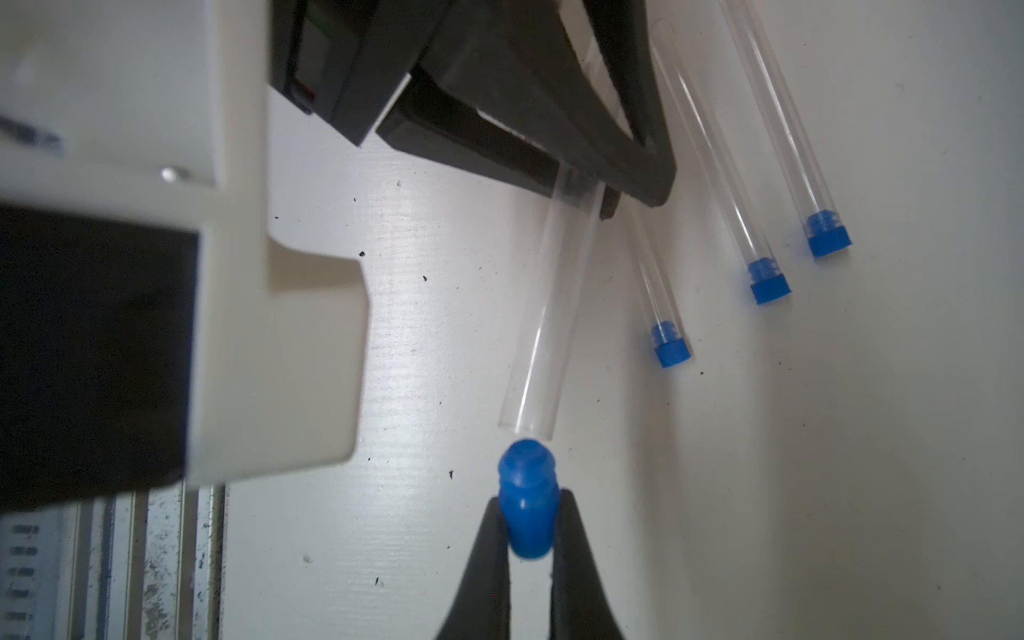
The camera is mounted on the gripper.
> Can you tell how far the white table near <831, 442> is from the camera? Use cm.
18.9 centimeters
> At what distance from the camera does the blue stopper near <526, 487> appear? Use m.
0.080 meters
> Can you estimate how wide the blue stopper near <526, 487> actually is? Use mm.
14 millimeters
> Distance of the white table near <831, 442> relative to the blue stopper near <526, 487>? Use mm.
198 millimeters
